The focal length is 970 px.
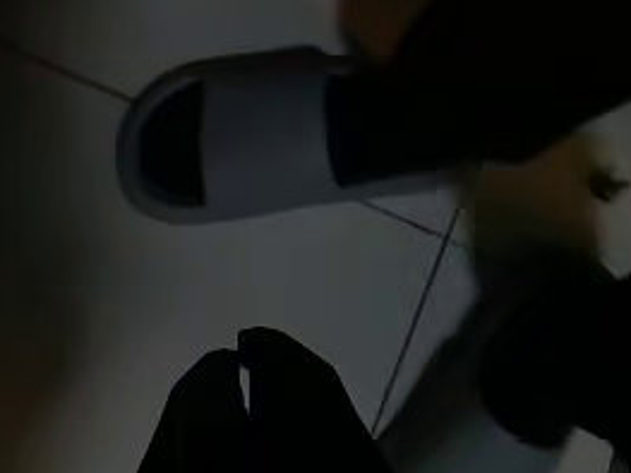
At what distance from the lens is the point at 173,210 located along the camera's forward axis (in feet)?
2.204

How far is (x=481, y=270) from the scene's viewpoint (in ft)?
2.505

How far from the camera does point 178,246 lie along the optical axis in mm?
706

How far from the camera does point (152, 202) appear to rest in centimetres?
67.4

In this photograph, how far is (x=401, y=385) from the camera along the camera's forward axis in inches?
29.13

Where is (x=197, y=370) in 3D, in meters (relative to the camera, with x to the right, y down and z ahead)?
(-0.012, 0.013, 0.098)

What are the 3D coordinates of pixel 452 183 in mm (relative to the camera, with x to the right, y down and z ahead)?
(101, -41, 766)

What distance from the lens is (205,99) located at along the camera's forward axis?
2.125 feet

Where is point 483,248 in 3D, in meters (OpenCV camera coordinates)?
(0.124, 0.008, 0.766)

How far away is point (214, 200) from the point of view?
0.661 meters

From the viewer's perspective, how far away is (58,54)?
696mm

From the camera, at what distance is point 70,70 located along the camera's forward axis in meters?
0.698
